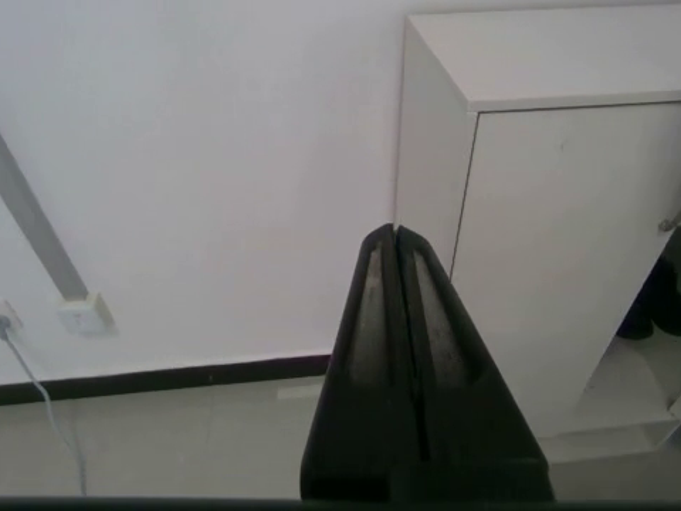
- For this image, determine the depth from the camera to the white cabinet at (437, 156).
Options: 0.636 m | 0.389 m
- 0.389 m
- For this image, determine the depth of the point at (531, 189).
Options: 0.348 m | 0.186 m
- 0.348 m
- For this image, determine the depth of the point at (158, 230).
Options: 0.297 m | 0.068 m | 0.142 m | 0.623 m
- 0.623 m
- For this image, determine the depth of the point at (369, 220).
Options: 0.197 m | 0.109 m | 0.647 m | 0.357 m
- 0.647 m
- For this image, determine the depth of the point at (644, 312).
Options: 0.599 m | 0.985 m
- 0.599 m
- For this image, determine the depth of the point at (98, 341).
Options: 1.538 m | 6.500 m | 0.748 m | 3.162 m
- 0.748 m
